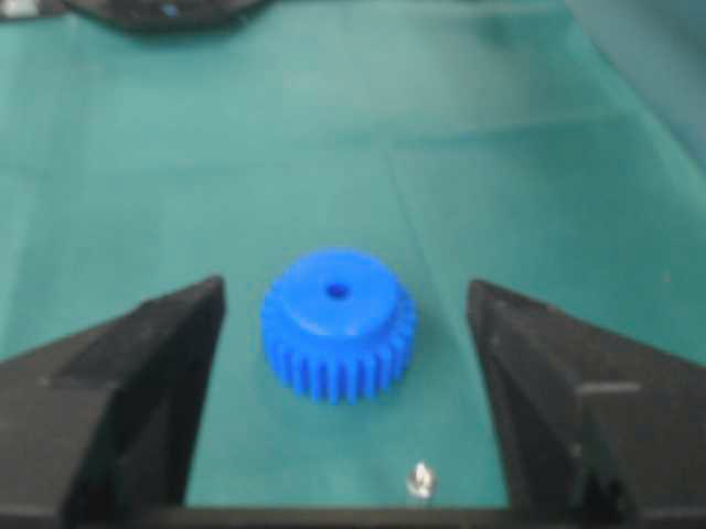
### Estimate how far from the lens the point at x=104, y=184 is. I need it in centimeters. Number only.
48.4

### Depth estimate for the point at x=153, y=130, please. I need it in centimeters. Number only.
53.1

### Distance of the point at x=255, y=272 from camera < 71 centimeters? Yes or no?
Yes.

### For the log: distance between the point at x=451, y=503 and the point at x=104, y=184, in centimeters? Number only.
31.3

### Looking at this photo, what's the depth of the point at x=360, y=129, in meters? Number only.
0.536

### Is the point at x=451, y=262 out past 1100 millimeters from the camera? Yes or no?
No.

